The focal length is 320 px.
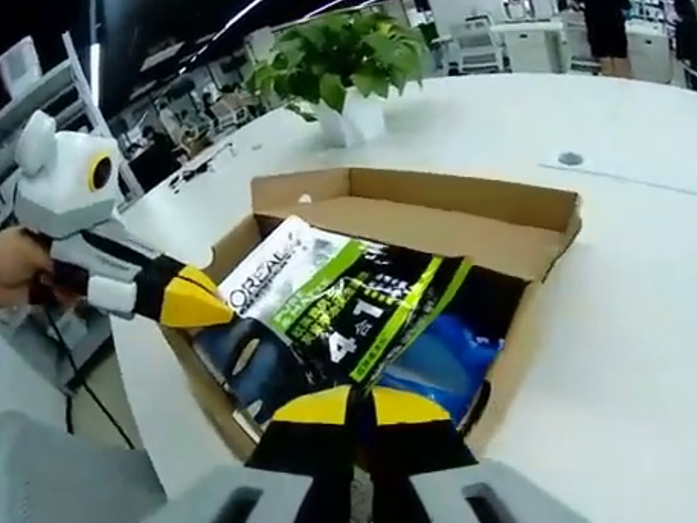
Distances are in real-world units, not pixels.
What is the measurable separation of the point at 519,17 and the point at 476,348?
574.9cm

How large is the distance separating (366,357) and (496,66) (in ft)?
10.71

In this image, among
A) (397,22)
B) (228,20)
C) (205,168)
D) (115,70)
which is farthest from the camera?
(228,20)

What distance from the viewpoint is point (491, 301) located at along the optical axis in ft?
0.57

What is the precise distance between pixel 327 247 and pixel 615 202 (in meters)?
0.33

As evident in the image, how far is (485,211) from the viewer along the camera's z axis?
0.30 m

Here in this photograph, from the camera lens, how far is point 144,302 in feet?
0.55

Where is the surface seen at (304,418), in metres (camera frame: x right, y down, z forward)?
(-0.013, 0.045, 0.083)

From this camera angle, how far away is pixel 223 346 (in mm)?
190

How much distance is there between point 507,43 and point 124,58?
5.49 meters

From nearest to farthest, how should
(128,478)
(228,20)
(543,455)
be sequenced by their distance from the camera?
(543,455), (128,478), (228,20)

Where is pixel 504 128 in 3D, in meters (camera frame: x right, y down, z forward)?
(0.277, -0.236, 0.491)

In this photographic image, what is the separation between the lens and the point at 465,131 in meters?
0.53

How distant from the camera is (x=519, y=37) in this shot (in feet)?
6.63

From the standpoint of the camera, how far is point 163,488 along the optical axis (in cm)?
20.7

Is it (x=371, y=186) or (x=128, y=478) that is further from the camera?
(x=371, y=186)

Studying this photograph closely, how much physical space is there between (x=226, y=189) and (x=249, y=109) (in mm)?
4974

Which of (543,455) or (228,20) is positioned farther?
(228,20)

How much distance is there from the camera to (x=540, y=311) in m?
0.22

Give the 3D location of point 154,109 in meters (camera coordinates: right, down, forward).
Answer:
(-3.848, -2.940, 4.971)

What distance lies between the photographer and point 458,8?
370.6cm

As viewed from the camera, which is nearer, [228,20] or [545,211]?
[545,211]

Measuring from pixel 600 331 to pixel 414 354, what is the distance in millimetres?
152
